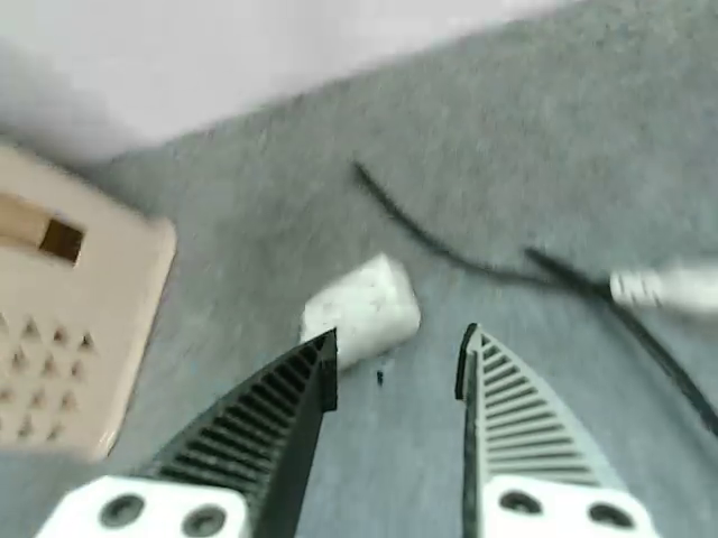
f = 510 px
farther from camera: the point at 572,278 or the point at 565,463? the point at 572,278
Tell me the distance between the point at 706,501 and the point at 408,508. 9.4 cm
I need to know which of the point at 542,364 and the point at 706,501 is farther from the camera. the point at 542,364
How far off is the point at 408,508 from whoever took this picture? 18.8 cm
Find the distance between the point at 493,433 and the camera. 9.0 cm
